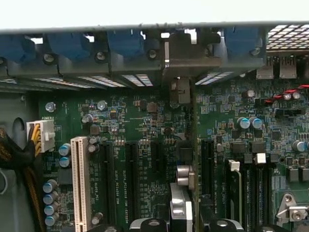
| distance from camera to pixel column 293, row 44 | 160mm |
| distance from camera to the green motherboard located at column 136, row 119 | 216mm |
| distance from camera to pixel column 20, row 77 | 111mm |
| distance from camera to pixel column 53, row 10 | 63mm |
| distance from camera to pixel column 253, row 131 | 212mm |
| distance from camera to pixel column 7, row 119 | 189mm |
